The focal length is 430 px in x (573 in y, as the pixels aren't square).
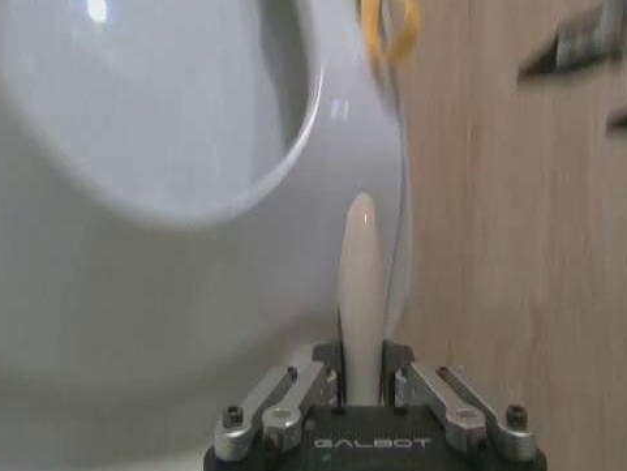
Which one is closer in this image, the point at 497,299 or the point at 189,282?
the point at 189,282

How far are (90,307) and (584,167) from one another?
0.574 m

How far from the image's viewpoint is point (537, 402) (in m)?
0.569

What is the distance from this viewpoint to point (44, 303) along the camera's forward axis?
0.687 ft

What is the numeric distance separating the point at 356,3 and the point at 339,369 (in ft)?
0.835

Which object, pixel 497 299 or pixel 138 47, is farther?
pixel 497 299

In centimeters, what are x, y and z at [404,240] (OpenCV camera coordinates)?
(7.4, 0.3, 34.1)

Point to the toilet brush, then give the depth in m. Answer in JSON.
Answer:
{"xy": [361, 283], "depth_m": 0.182}

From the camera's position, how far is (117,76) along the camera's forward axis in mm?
289

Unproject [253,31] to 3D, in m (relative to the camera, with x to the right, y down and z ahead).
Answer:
(-0.051, -0.129, 0.359)

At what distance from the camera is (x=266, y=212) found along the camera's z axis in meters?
0.259

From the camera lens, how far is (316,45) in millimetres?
304

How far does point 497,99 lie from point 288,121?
428mm

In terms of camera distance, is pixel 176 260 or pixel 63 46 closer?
pixel 176 260

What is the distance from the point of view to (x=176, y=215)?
0.231 meters

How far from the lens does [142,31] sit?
30.5 centimetres

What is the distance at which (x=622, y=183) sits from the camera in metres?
0.497

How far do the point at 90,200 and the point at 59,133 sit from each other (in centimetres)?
7.8
